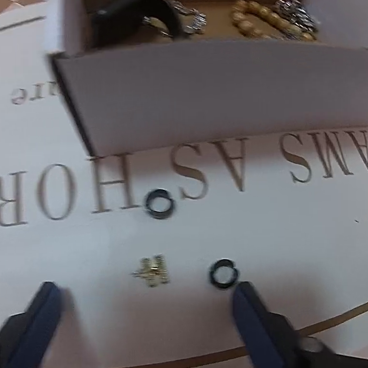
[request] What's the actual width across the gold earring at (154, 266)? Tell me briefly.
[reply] The gold earring at (154, 266) has a width of 1.5 cm.
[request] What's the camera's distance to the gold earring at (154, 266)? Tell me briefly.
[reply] Seen from the camera, the gold earring at (154, 266) lies at a depth of 12.9 cm.
